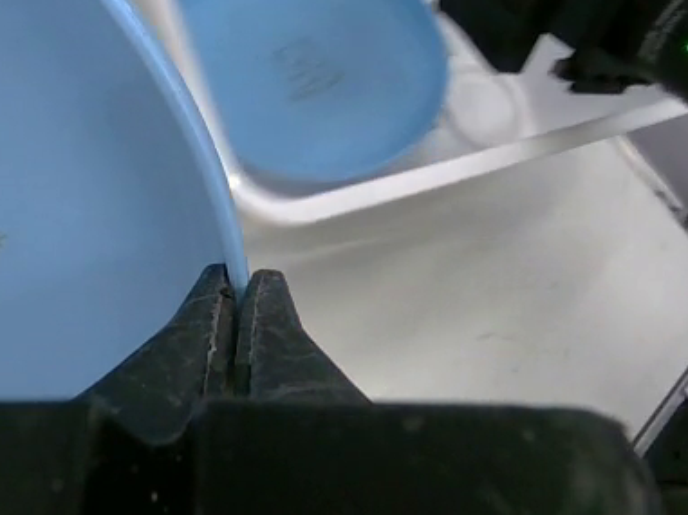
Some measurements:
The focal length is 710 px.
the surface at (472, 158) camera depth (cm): 38.0
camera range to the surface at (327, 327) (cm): 50.9
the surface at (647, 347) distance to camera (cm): 61.9
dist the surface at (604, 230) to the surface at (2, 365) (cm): 55.0
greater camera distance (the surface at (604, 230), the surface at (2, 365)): surface at (604, 230)
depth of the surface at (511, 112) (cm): 59.0
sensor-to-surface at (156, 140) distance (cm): 14.5
